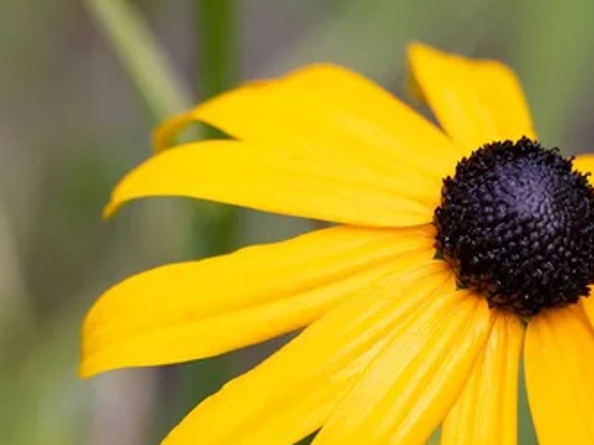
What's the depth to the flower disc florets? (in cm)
20.1 cm
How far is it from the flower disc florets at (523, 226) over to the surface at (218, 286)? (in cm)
3.0 cm
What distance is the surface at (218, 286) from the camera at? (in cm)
19.3 cm
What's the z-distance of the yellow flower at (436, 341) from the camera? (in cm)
19.6 cm
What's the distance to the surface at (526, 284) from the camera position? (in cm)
19.9 cm
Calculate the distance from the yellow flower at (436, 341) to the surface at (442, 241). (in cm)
1.1 cm
